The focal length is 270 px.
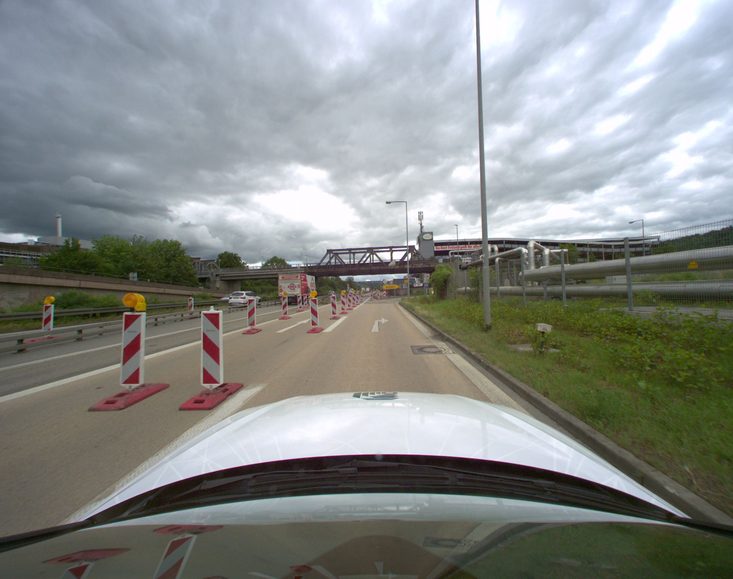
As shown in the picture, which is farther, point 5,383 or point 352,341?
point 352,341

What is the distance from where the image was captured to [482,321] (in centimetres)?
860

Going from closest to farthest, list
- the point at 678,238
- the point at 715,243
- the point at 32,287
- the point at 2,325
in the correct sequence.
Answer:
the point at 715,243 < the point at 678,238 < the point at 2,325 < the point at 32,287

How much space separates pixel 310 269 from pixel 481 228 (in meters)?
62.1

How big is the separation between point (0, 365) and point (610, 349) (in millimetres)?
13453

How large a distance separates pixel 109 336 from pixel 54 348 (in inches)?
90.6

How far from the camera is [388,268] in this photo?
63180 mm

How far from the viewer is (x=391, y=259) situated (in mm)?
63170

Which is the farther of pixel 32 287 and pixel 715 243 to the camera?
pixel 32 287

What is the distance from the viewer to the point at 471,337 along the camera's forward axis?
7.50m

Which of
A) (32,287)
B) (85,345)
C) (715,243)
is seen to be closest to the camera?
(715,243)

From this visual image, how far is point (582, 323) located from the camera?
7.51 meters

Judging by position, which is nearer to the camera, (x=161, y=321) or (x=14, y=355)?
(x=14, y=355)

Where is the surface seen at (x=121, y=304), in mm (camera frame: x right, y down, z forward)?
(-15874, 1065, 17400)

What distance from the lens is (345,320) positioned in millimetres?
13914

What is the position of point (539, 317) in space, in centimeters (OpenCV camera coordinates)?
(603, 105, 988)

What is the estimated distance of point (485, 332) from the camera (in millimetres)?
8255

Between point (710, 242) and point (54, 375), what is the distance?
48.2ft

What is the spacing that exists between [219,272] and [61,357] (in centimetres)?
6853

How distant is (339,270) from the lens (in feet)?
212

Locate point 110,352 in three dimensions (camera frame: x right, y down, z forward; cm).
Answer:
(-710, 173, 745)

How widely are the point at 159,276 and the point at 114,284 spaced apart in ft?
108

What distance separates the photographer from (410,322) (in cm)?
1263
